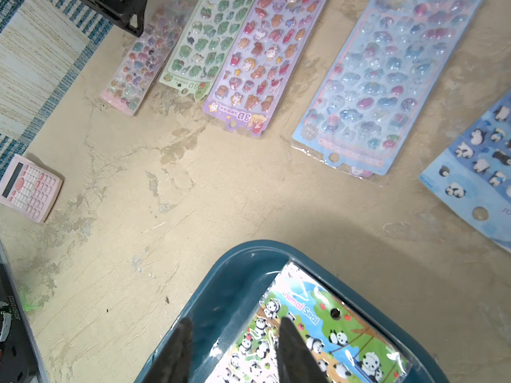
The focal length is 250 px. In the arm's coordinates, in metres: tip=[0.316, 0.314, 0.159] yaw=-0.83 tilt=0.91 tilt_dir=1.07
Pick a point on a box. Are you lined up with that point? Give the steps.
Box: at (230, 253)
Where the gripper would land, going straight down: (298, 316)
Gap right in the picture ≈ -0.037 m
Gap up in the picture ≈ 0.044 m
Picture right, in the arm's axes = (cos(yaw), sin(yaw)) = (cos(-0.83), sin(-0.83)) = (0.675, -0.738)
Picture up, in the arm's axes = (-sin(yaw), cos(yaw)) = (0.738, 0.675)
Move = gap right × picture right + gap up × picture up = -0.037 × (0.675, -0.738) + 0.044 × (0.738, 0.675) = (0.007, 0.057) m
Target = tip + move = (0.316, 0.314) + (0.007, 0.057) = (0.323, 0.371) m
Length of the move = √(0.007² + 0.057²) = 0.057 m
Lined up (within 0.02 m)? 0.057 ≥ 0.02, so no
